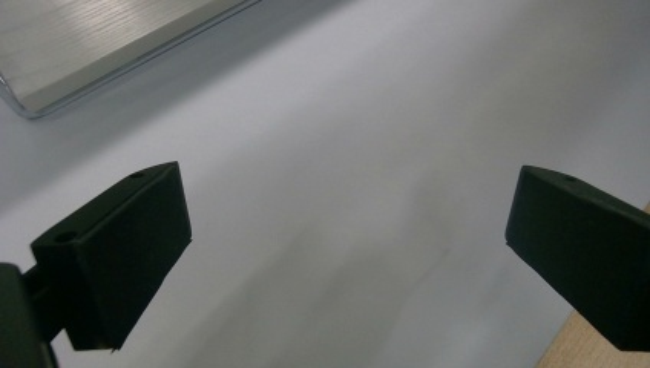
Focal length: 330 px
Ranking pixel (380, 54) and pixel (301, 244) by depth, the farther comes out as pixel (380, 54).
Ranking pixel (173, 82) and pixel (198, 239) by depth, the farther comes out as pixel (173, 82).
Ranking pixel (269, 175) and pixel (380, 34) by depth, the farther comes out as pixel (380, 34).
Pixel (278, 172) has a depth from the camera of 15.5 centimeters.
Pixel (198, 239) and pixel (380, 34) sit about 16.1 centimeters from each other.
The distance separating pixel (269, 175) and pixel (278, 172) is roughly 0.4 centimeters.
